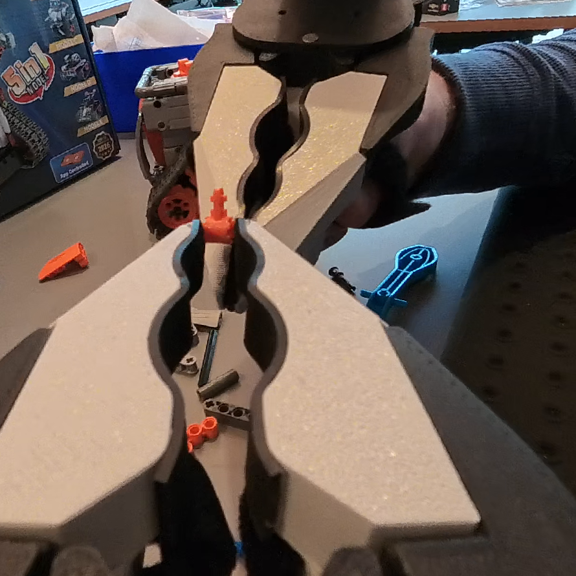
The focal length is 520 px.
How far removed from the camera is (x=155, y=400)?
78 mm

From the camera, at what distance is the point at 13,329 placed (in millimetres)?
336

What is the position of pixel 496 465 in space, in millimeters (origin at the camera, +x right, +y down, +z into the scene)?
(27, 24, 75)

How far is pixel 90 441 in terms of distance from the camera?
7.1cm

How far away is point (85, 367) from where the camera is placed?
82 millimetres

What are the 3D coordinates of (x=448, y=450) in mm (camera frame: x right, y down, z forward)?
(21, 22, 76)

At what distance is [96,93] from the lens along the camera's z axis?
0.541 meters

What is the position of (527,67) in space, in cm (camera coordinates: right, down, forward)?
(12.7, -12.1, 30.4)

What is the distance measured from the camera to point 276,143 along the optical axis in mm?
198

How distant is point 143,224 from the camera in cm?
44.8

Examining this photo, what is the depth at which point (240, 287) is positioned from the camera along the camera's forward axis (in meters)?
0.131

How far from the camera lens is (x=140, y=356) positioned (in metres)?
0.086
